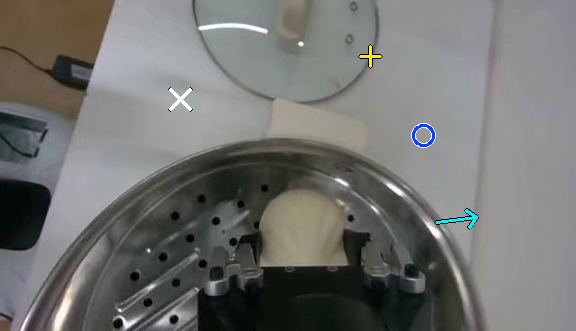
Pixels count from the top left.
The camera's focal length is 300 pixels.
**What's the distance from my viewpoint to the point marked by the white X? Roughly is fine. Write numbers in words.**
sixteen inches

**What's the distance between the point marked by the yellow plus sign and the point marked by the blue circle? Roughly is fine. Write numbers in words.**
five inches

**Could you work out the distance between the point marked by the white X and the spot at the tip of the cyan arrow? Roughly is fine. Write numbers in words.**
eighteen inches

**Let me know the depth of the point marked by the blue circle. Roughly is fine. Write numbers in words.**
seventeen inches

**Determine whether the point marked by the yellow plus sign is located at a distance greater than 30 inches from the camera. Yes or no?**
no

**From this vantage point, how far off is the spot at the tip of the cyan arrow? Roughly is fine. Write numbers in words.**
seventeen inches

